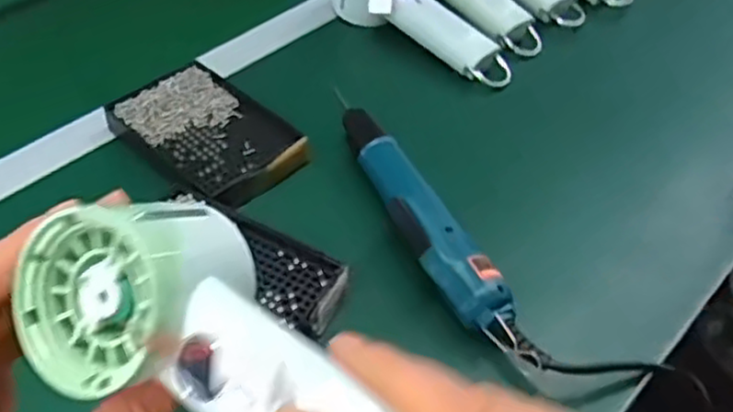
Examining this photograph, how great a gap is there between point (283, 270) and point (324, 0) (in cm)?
32.4

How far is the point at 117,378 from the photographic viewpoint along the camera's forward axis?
0.235 metres

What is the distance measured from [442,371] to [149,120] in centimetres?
38.5

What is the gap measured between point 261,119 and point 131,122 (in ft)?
0.321

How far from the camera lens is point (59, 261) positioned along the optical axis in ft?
0.832

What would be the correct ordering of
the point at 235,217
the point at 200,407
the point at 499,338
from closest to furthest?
the point at 200,407 → the point at 499,338 → the point at 235,217

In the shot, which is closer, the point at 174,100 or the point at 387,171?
the point at 387,171

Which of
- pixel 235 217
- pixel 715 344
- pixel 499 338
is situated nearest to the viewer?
pixel 499 338

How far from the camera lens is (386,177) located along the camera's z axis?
1.615 ft

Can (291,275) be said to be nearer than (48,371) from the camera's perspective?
No

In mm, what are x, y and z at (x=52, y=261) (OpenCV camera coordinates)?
(-112, 20, 252)

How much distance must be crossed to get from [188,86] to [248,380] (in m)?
0.377

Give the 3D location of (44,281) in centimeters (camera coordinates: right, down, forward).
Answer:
(-11.5, 2.7, 25.3)

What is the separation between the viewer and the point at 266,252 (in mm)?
457

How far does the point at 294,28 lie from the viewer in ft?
2.166

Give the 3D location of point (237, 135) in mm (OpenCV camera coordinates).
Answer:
(-97, -53, 530)

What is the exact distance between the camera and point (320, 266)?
449 millimetres

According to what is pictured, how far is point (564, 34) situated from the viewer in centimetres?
66.1

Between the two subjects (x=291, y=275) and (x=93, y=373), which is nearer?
(x=93, y=373)

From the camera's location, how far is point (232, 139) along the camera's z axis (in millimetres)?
528

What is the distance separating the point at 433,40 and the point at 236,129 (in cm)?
19.1

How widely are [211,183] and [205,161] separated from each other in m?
0.023

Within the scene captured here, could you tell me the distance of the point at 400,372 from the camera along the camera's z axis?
0.722 ft
